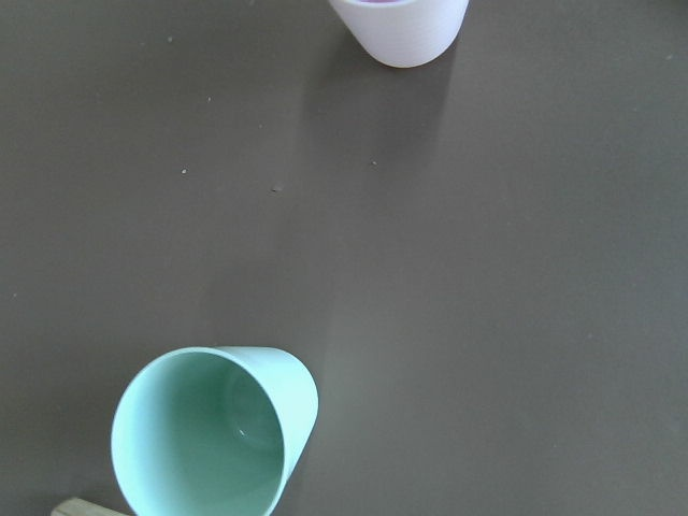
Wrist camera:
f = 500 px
Operator: Which sits further from the lens, point (346,20) or point (12,223)?
Robot: point (12,223)
Operator: Does point (269,155) appear closer to the camera than point (190,433) in this picture? (Y/N)
Robot: N
Operator: Distance between point (496,393) and point (346,20) please
Answer in mm. Digits only.
Robot: 192
Operator: Tell me the distance from the camera to point (393,81). Answer in mm. Digits only.
Robot: 269
